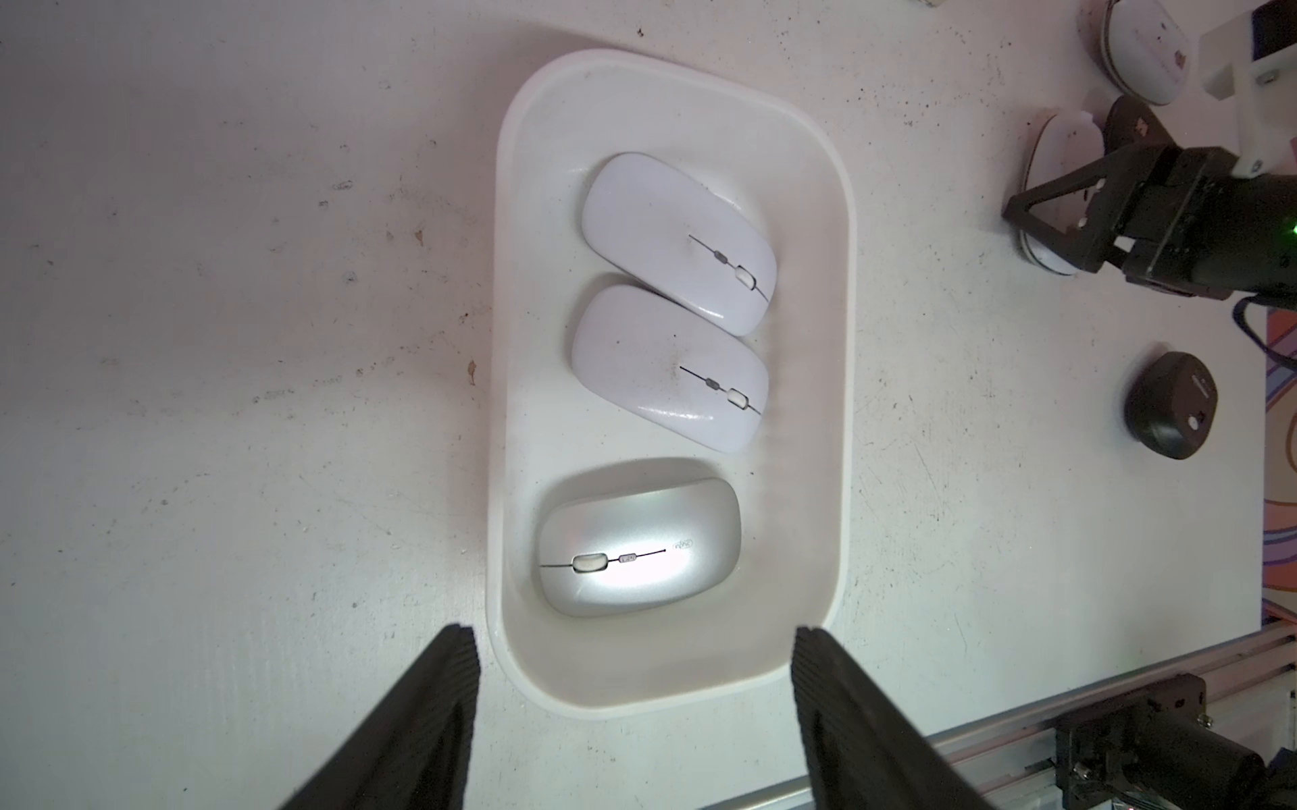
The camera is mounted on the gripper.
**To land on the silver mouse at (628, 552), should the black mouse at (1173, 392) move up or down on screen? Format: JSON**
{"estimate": "down"}

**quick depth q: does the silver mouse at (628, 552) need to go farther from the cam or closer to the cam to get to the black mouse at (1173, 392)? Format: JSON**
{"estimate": "farther"}

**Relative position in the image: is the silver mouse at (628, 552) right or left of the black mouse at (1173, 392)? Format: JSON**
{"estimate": "left"}

